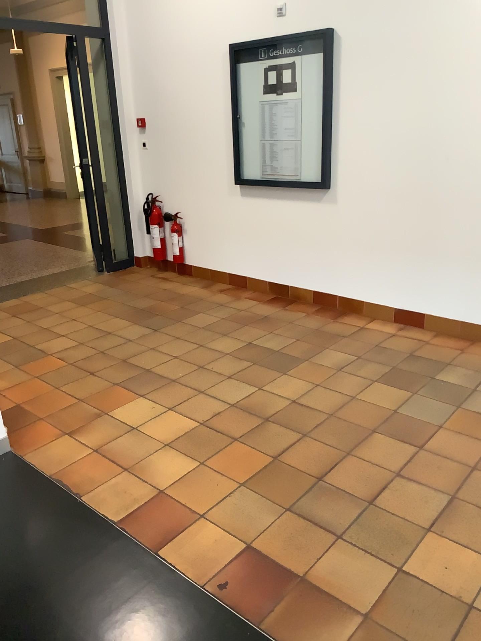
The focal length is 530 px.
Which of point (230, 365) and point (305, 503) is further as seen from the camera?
point (230, 365)

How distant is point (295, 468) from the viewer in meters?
2.45

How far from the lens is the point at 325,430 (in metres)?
2.74

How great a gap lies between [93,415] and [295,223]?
2.45m

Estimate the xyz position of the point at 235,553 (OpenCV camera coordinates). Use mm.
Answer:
(-15, 891, 1978)

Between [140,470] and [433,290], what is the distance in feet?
8.35

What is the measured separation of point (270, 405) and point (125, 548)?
3.96 feet

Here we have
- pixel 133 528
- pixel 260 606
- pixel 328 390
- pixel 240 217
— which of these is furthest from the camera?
pixel 240 217

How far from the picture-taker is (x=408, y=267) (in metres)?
3.99

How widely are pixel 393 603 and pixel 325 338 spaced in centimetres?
227

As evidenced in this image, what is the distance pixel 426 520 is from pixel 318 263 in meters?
2.71

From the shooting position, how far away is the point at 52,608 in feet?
5.84

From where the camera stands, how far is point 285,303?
462 centimetres

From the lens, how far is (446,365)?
340 centimetres

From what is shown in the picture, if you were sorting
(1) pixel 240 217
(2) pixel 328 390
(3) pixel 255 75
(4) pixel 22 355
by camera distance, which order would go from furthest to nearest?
(1) pixel 240 217
(3) pixel 255 75
(4) pixel 22 355
(2) pixel 328 390

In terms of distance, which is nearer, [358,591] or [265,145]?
[358,591]

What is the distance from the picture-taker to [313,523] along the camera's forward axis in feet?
6.90

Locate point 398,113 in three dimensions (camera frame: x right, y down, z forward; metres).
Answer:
(1.10, -1.39, 3.68)

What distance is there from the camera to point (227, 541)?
6.70 feet

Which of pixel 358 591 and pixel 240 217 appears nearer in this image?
pixel 358 591

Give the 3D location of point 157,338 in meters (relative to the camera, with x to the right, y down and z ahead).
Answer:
(-0.61, 0.18, 3.96)

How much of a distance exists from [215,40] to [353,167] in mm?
1693

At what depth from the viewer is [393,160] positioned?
381 cm
